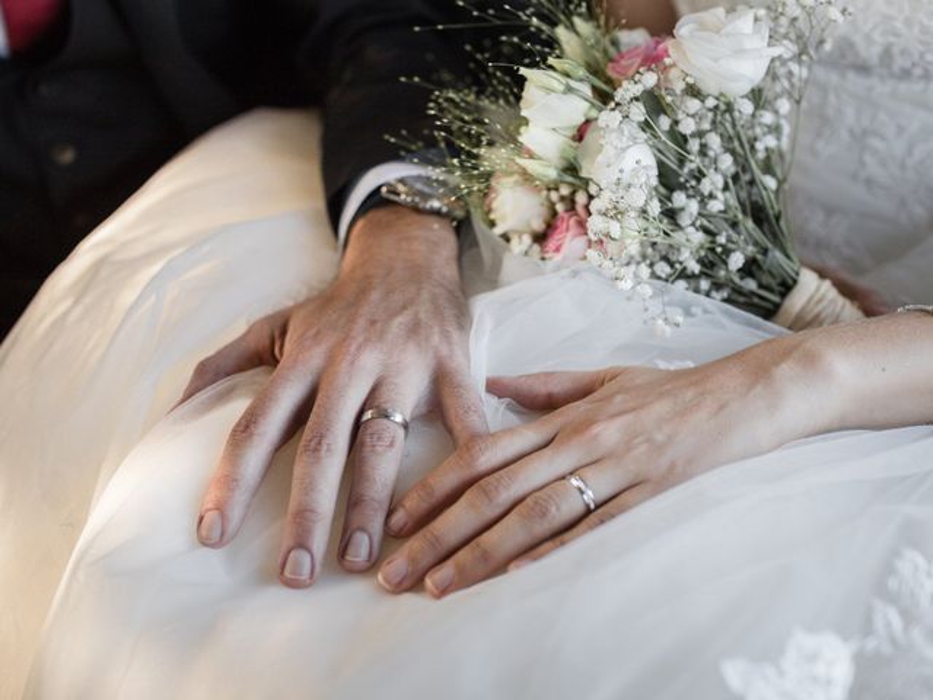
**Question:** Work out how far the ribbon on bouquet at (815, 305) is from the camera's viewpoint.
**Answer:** Approximately 33.8 in.

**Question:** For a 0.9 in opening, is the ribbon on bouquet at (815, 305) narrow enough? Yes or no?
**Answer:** No.

